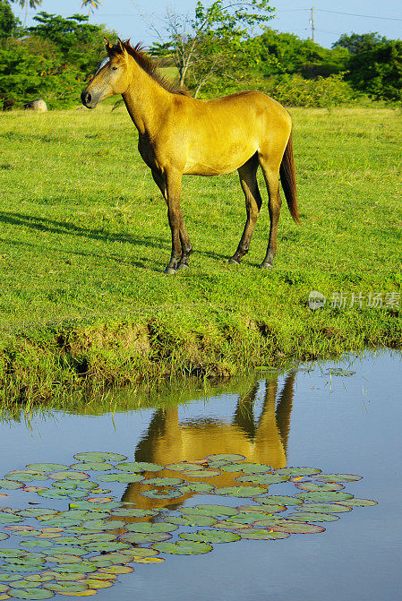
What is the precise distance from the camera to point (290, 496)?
9.72 metres

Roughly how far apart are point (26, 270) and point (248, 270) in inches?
109

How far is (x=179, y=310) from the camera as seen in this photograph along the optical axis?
54.8 feet

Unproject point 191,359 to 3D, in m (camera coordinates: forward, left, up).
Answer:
(15.63, 0.09, -0.55)

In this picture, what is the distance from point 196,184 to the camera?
1257 inches

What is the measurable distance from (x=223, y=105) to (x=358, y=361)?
5.18 metres

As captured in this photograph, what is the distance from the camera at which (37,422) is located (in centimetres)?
1287

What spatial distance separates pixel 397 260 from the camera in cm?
2286

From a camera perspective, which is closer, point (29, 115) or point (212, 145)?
point (212, 145)

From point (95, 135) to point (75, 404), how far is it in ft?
89.3

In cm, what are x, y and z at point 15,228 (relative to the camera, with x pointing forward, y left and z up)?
(2364, 259, 100)

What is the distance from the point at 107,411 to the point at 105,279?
5834mm

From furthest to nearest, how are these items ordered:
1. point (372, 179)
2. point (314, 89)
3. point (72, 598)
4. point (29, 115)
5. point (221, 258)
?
point (314, 89), point (29, 115), point (372, 179), point (221, 258), point (72, 598)

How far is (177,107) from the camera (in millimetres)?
19861

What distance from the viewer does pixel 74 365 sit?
48.5ft

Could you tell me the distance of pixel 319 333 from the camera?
17.7m

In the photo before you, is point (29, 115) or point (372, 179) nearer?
point (372, 179)

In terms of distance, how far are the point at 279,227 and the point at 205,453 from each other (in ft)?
49.3

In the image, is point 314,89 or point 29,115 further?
point 314,89

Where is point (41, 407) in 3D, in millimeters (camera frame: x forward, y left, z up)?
(13555, 1278, -855)

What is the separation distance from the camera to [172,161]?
19.7 meters

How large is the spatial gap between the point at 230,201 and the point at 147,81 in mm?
9812

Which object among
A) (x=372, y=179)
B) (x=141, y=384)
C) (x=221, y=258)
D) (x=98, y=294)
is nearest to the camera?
(x=141, y=384)
